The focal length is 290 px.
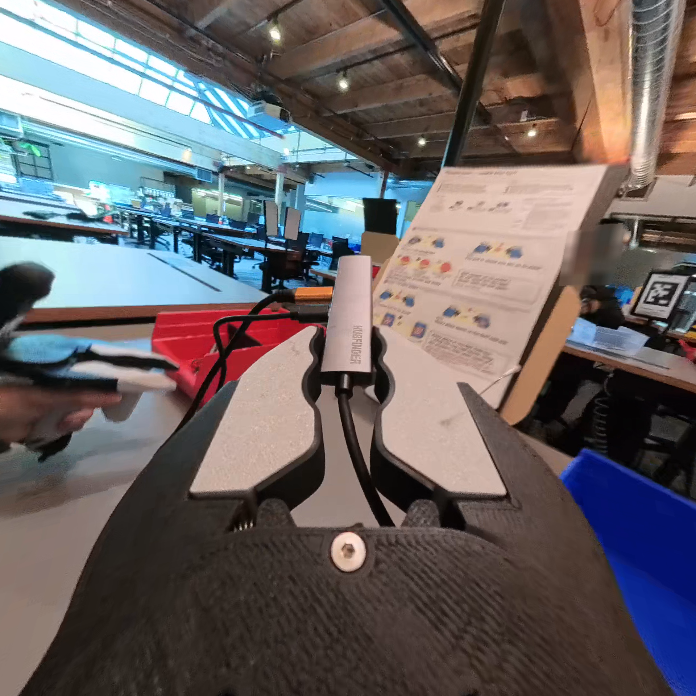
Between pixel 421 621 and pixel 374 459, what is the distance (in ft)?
0.119

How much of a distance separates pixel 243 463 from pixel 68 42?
742.2 centimetres

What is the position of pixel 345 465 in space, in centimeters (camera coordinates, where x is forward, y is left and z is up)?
(41.3, 0.3, -16.6)

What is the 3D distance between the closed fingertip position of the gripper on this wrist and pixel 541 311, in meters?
0.400

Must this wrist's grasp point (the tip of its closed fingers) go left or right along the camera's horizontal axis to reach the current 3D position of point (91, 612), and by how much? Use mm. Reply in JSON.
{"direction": "left", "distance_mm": 41}

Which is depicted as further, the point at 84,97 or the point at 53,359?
the point at 84,97

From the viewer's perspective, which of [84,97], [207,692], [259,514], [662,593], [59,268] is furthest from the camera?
[84,97]

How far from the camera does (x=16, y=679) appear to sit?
0.185m

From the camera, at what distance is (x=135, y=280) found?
98.5 cm

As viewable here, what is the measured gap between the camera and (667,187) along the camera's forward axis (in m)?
4.951

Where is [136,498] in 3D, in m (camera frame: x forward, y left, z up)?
(0.062, 0.045, -0.032)

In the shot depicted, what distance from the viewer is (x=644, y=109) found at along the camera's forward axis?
2829 mm

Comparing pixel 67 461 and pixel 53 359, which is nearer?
pixel 53 359

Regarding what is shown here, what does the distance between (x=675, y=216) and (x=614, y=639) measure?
772.1cm

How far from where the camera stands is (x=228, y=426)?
7.8cm

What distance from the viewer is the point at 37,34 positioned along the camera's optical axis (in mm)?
4181

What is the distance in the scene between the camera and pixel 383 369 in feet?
0.329

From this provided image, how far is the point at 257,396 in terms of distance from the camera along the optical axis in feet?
0.287

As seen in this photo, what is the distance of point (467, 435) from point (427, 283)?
48.9 centimetres

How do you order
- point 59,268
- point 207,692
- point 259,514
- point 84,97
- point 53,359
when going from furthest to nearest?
point 84,97
point 59,268
point 53,359
point 259,514
point 207,692

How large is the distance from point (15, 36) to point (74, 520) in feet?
24.673

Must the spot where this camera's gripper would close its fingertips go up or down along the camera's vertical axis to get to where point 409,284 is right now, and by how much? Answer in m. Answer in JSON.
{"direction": "up", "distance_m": 0.113}

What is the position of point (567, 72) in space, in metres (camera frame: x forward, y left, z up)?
(2.854, -2.145, 2.694)

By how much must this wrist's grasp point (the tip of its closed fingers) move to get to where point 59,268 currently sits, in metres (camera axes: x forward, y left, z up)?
(0.814, 0.947, 0.254)

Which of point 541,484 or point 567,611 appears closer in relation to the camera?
point 567,611

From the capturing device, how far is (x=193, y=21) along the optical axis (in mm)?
3781

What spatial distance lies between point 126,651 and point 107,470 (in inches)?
15.71
